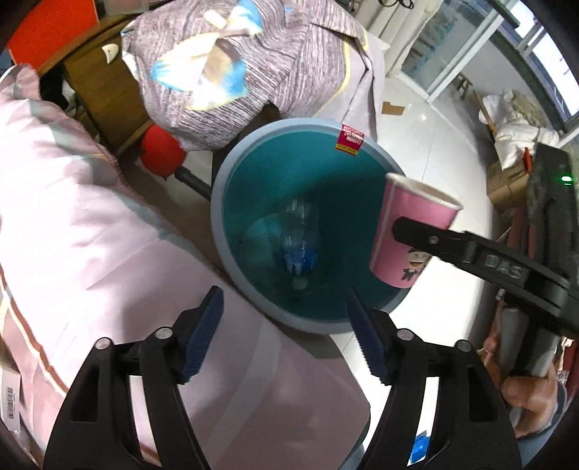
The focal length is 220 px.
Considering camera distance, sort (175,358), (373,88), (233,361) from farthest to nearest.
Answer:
(373,88), (233,361), (175,358)

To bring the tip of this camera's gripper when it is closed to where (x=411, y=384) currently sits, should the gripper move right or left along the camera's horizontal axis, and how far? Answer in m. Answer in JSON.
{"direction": "right", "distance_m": 0.038}

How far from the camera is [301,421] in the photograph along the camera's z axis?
94 millimetres

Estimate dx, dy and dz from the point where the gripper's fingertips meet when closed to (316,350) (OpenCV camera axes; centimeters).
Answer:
(2.7, 5.8, 2.9)

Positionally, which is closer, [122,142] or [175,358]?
[175,358]

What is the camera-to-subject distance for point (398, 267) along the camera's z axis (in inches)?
6.29

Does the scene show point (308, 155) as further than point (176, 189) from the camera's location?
No

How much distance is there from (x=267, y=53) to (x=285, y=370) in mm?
282

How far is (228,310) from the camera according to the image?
0.119 meters

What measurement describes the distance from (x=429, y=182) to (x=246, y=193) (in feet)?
3.093

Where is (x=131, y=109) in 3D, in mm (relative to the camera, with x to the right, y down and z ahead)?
(-385, -319, 401)

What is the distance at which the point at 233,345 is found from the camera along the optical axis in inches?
4.14

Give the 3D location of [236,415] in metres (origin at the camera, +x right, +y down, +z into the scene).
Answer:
(-0.025, 0.096, 0.087)

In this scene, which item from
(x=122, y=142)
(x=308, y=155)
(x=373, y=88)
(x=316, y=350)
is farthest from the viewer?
(x=122, y=142)

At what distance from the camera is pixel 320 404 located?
4.03 inches

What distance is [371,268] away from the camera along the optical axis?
18.0 centimetres

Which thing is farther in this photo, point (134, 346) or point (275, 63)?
point (275, 63)

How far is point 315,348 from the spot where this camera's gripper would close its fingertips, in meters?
0.071

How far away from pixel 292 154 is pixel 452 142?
1369mm

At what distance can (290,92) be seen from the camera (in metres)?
0.211

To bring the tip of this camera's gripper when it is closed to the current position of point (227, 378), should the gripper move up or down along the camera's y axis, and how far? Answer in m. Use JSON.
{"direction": "down", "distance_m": 0.039}

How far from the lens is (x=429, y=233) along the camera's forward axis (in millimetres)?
119

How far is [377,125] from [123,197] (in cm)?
56.8

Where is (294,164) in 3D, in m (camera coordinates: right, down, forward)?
(0.014, -0.089, 0.271)

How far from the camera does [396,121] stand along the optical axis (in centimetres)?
90.4

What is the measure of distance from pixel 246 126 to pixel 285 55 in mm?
97

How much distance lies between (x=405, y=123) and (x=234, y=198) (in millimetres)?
1118
